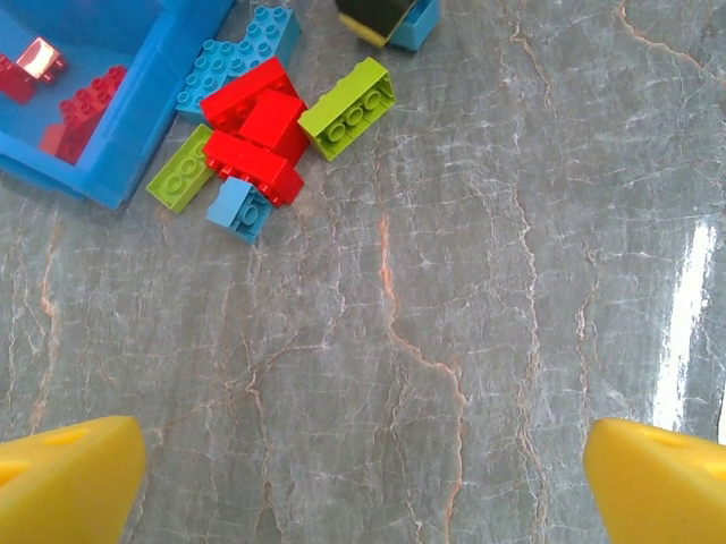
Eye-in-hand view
Prompt: During a right-to-left gripper sweep in the camera's view, is the small light blue plastic brick at pixel (241, 209) reached before or after the gripper's present spot?
Response: After.

Prompt: If the robot turned its wrist camera as little as possible so that the blue bin at pixel (152, 36) ended up dead centre, would it turn left or right?
Response: Left.

Prompt: If the camera panned left, would the small light blue plastic brick at pixel (241, 209)'s distance from the centre of the view grow?
Response: No.

